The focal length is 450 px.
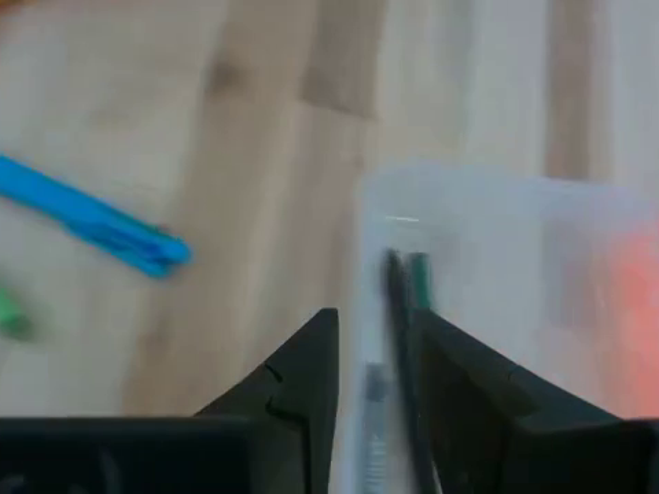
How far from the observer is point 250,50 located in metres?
0.218

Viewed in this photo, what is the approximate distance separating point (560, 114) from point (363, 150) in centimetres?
11.7

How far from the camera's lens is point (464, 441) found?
0.239ft

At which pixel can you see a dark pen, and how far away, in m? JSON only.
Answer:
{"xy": [404, 291], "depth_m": 0.201}

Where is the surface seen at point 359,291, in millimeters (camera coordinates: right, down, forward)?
(13, 20, 197)

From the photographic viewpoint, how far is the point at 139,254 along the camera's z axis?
6.94 inches

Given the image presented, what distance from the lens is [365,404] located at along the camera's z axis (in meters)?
0.185

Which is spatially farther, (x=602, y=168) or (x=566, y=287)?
(x=602, y=168)

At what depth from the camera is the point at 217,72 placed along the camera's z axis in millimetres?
212

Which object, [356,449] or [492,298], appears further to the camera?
[492,298]

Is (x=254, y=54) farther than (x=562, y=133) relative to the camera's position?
No

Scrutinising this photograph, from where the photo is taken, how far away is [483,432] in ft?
0.217

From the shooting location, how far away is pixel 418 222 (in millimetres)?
210

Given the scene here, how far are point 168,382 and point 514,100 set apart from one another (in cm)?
21.9

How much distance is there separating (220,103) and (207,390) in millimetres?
127

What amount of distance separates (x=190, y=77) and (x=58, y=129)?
0.061 m

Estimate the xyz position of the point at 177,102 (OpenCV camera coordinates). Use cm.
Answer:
(-6.9, -6.6, 20.4)

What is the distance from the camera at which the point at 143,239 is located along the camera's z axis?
6.87 inches
